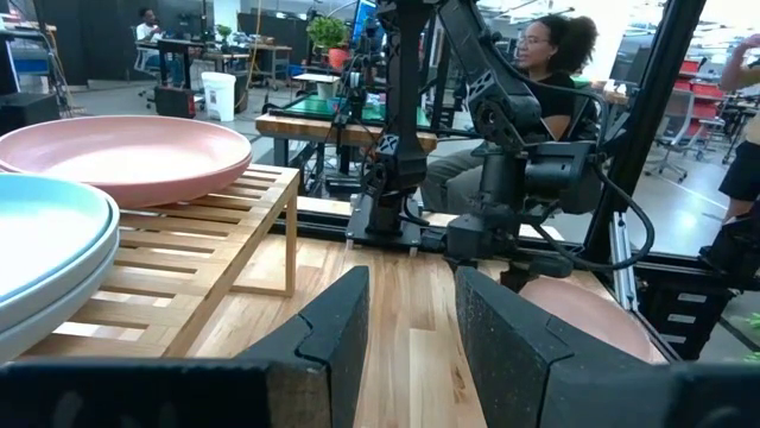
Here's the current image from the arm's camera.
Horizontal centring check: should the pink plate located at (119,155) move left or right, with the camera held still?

Right.

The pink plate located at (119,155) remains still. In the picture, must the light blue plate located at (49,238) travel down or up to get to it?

Up.

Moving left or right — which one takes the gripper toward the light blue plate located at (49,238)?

Left.

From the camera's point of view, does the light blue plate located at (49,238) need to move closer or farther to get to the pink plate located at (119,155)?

Farther.

